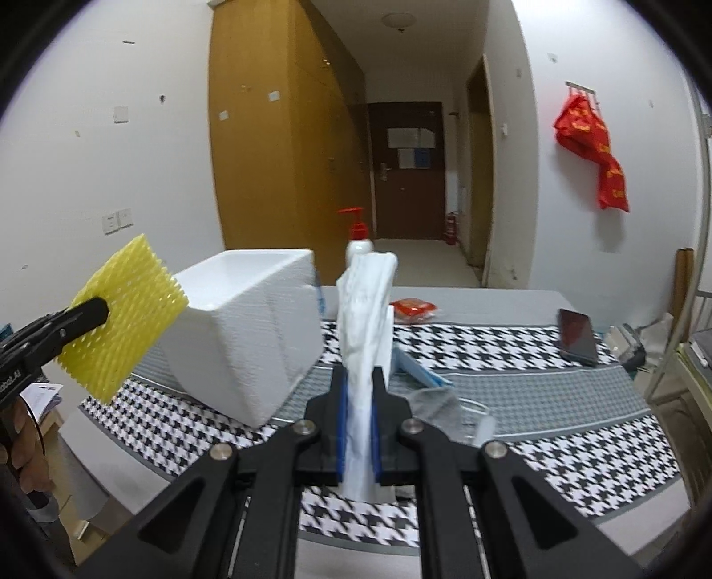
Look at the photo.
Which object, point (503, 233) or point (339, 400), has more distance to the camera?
Point (503, 233)
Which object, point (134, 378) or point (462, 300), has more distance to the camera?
Point (462, 300)
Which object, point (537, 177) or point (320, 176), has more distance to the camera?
Point (320, 176)
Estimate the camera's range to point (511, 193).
139.9 cm
